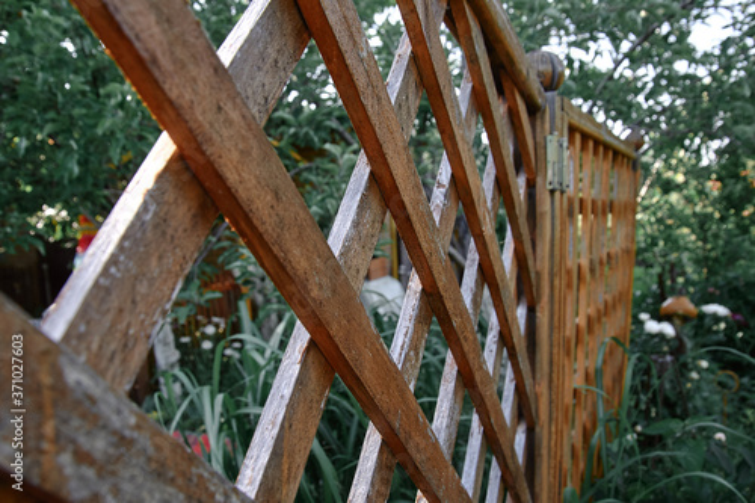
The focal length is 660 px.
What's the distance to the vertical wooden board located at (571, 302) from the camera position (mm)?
1727
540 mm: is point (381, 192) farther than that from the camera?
yep
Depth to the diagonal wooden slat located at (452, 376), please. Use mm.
1125
